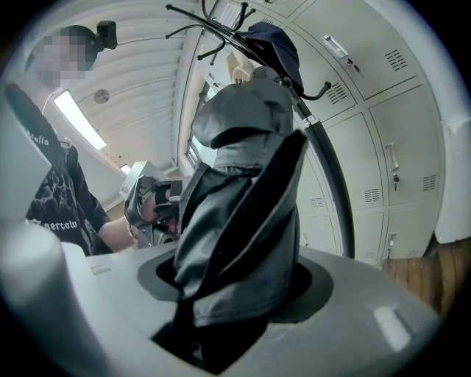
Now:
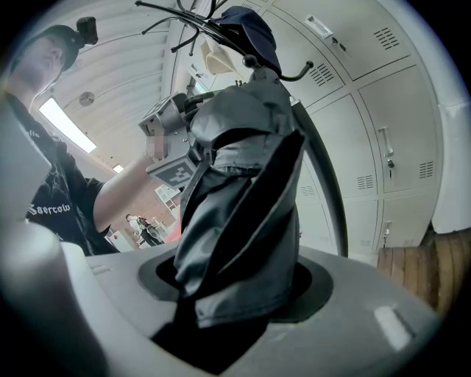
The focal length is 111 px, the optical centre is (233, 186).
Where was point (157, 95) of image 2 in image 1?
[170, 100]
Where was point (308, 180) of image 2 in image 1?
[318, 191]
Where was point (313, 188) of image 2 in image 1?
[322, 200]
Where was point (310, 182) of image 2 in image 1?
[319, 194]
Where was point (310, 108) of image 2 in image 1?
[324, 124]
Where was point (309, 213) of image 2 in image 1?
[317, 224]
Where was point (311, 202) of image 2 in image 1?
[320, 213]
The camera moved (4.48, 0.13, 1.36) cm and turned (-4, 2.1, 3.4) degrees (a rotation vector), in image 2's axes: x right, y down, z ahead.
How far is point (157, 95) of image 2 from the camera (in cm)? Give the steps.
Match in image 1: (170, 100)
Lens distortion: too large to triangulate
Depth by eye ≈ 154.0 cm
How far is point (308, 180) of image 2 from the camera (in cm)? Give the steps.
Match in image 1: (318, 191)
Lens distortion: too large to triangulate
Depth by eye ≈ 50.2 cm
